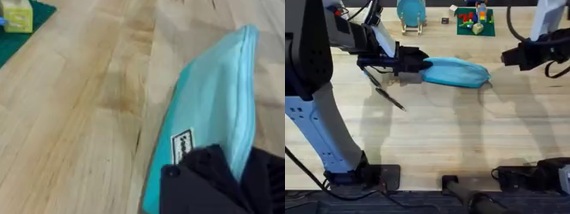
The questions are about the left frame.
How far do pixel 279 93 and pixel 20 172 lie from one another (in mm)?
330

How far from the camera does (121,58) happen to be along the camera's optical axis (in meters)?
0.38

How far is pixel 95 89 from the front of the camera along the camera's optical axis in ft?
1.08

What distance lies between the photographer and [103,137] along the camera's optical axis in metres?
0.28

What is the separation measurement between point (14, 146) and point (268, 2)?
0.63 meters

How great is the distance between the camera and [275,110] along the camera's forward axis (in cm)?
37.7

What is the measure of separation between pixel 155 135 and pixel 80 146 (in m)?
0.07

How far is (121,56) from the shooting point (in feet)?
1.28

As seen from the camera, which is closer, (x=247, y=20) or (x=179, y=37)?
(x=179, y=37)

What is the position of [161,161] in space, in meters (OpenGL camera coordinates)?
(0.015, -0.043, -0.243)

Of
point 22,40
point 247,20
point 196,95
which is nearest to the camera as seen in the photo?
point 196,95

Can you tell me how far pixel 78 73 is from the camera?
34.4cm

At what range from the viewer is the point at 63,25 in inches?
16.19

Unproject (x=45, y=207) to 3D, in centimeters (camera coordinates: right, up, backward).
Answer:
(-6.8, -7.0, -21.8)

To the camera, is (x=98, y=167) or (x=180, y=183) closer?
(x=180, y=183)

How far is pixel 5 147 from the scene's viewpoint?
250 mm

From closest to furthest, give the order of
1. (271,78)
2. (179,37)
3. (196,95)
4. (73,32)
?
(196,95), (73,32), (271,78), (179,37)

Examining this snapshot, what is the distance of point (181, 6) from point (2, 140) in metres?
0.40

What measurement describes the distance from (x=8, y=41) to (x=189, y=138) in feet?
0.80

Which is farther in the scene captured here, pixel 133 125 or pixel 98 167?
pixel 133 125

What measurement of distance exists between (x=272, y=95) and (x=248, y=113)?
0.24 meters

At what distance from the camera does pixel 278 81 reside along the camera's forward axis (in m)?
0.43

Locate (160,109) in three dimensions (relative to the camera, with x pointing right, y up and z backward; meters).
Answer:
(0.019, -0.003, -0.329)
